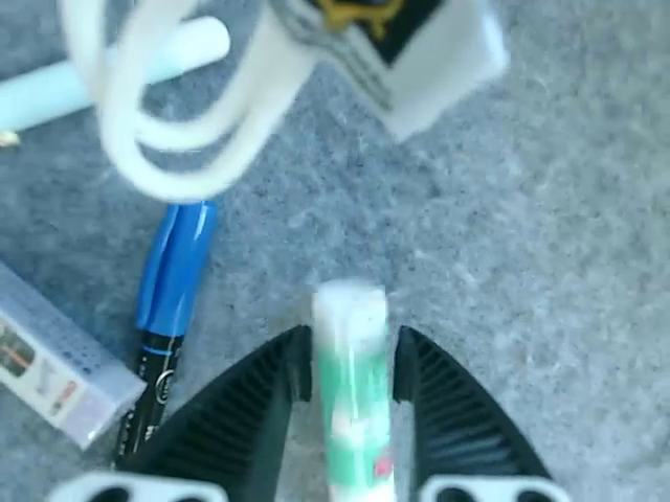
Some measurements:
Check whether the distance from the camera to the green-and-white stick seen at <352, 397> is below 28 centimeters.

Yes

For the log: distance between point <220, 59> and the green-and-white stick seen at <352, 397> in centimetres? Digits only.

10.1

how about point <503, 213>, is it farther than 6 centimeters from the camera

Yes

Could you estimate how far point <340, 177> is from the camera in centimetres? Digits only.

14.3

